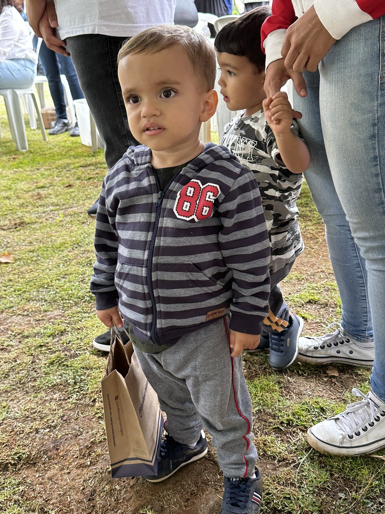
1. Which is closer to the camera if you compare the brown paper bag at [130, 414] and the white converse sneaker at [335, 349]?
The brown paper bag
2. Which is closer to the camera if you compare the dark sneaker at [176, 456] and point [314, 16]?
Point [314, 16]
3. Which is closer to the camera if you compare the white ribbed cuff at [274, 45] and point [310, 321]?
The white ribbed cuff at [274, 45]
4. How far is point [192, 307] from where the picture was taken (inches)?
42.4 in
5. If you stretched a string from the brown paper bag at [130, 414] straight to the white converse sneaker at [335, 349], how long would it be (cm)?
60.2 cm
